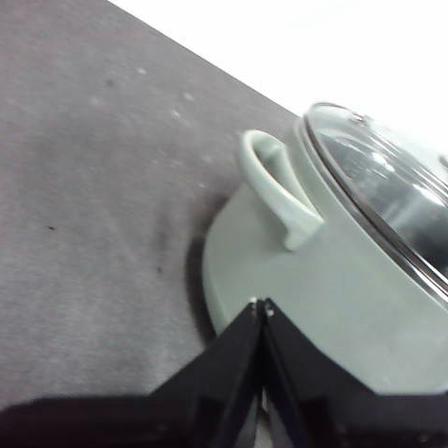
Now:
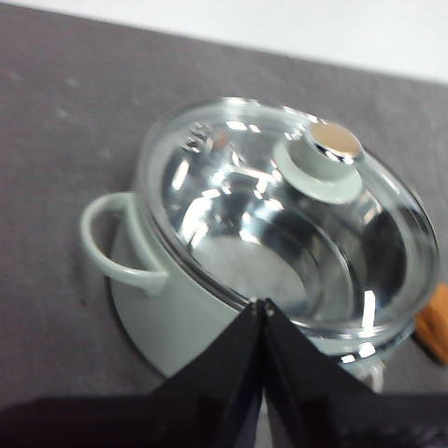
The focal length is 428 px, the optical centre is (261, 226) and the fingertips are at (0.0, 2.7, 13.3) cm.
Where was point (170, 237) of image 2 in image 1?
[342, 177]
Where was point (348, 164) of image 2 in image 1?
out of view
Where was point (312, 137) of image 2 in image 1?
out of view
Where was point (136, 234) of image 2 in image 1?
[290, 175]
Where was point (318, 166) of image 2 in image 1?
out of view
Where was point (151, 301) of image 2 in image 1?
[283, 254]
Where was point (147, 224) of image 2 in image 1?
[310, 163]
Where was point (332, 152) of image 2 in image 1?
out of view
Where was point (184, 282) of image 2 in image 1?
[347, 232]
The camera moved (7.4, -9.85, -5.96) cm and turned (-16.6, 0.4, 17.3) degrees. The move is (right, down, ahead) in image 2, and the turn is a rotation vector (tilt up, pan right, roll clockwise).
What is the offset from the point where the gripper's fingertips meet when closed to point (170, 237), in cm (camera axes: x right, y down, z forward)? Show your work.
In image 1: (342, 177)
Lens distortion: small
Without the rotation = (342, 177) rotated by (16.6, -0.4, -17.3) degrees = (306, 21)
Disparity in y = 21 − 237 = -216 px
Pixels from centre = 21 − 226 = -205 px
Depth = (focal length × move down − pixels from centre × move ahead) / disparity = (428 × (-9.85) − (-205) × (-5.96)) / (-216) = (-4215.8 − 1221.8) / (-216) = -5437.6 / (-216) = 25.2 cm
Right of the camera = (x − centre x) × depth / focal length = (170 − 261) × 25.2 / 428 = -5.4 cm
Down from the camera = (y − centre y) × depth / focal length = (237 − 226) × 25.2 / 428 = 0.6 cm
From the fingertips = (right, down, depth) − fingertips = (-5.4, 0.6, 25.2) − (0.0, 2.7, 13.3) = (-5.4, -2.1, 11.9) cm
Is that point where the fingertips would close? no
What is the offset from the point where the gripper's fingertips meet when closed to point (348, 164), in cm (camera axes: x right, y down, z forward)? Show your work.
In image 1: out of view, so can't triangulate
Depth ≈ 28.5 cm
Right of the camera = (x − centre x) × depth / focal length = (348 − 261) × 28.5 / 428 = 5.8 cm
Down from the camera = (y − centre y) × depth / focal length = (164 − 226) × 28.5 / 428 = -4.1 cm
From the fingertips = (right, down, depth) − fingertips = (5.8, -4.1, 28.5) − (0.0, 2.7, 13.3) = (5.8, -6.8, 15.2) cm
Is that point where the fingertips would close? no
